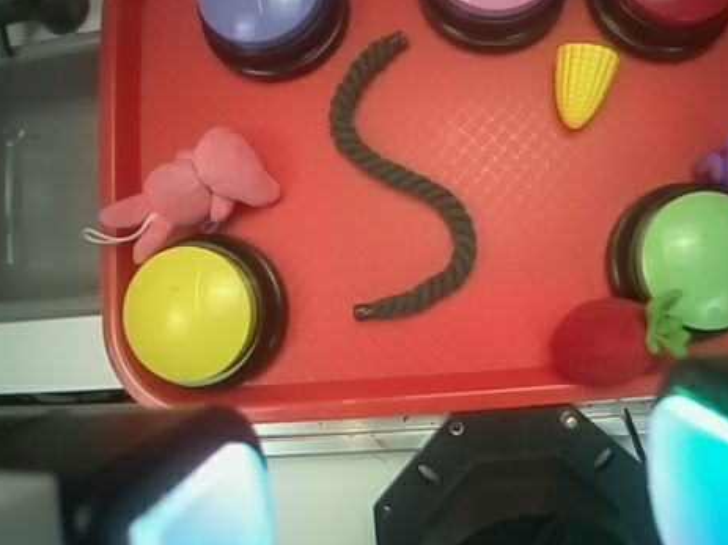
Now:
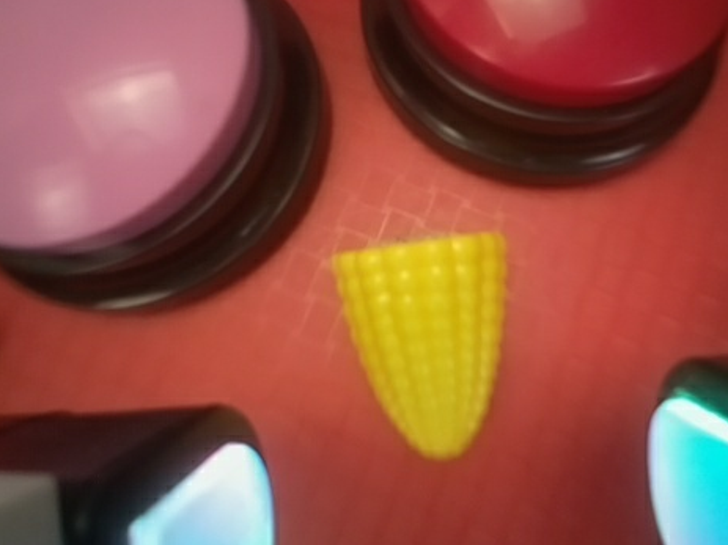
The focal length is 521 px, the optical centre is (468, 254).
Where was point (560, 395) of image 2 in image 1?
[617, 135]
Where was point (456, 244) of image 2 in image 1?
[605, 50]
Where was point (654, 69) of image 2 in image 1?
[690, 19]
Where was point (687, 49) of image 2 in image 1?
[705, 16]
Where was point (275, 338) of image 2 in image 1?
[519, 78]
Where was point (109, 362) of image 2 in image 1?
[455, 66]
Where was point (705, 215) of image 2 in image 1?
[698, 92]
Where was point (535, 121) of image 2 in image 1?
[643, 25]
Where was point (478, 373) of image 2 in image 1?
[595, 101]
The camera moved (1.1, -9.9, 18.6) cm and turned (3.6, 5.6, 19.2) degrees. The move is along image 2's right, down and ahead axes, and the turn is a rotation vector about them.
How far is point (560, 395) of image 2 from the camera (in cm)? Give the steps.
Match in image 1: (617, 135)
Lens distortion: small
Corrected for the turn = (617, 135) rotated by (-3.6, -5.6, -19.2) degrees = (522, 138)
Disparity in y = 138 − 395 = -257 px
Pixels from centre = 138 − 254 = -116 px
Depth = (focal length × move down − pixels from centre × move ahead) ÷ disparity = (521 × (-9.9) − (-116) × 18.6) ÷ (-257) = (-5157.9 − (-2157.6)) ÷ (-257) = -3000.3 ÷ (-257) = 11.7 cm
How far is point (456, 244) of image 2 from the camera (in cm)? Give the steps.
Match in image 1: (605, 50)
Lens distortion: small
Corrected for the turn = (605, 50) rotated by (-3.6, -5.6, -19.2) degrees = (484, 65)
Disparity in y = 65 − 244 = -179 px
Pixels from centre = 65 − 254 = -189 px
Depth = (focal length × move down − pixels from centre × move ahead) ÷ disparity = (521 × (-9.9) − (-189) × 18.6) ÷ (-179) = (-5157.9 − (-3515.4)) ÷ (-179) = -1642.5 ÷ (-179) = 9.2 cm
